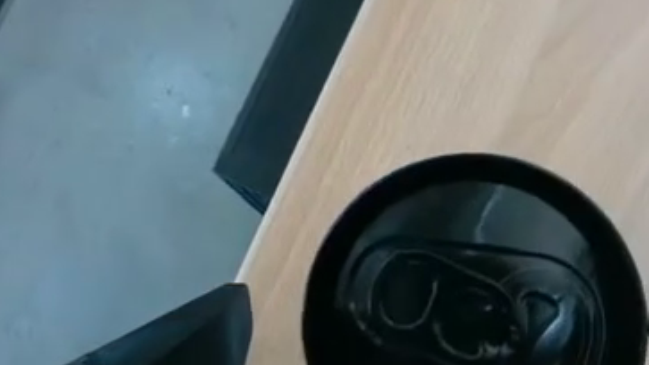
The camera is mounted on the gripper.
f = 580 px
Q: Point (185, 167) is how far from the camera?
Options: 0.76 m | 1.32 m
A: 1.32 m
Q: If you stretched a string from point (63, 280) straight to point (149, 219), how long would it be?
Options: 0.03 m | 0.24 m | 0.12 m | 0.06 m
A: 0.24 m
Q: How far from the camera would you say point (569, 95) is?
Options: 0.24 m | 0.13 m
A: 0.24 m
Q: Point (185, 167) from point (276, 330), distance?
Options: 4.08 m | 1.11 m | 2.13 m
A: 1.11 m
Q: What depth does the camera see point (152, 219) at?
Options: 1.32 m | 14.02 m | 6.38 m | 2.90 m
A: 1.32 m
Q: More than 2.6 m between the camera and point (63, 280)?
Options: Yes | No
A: No
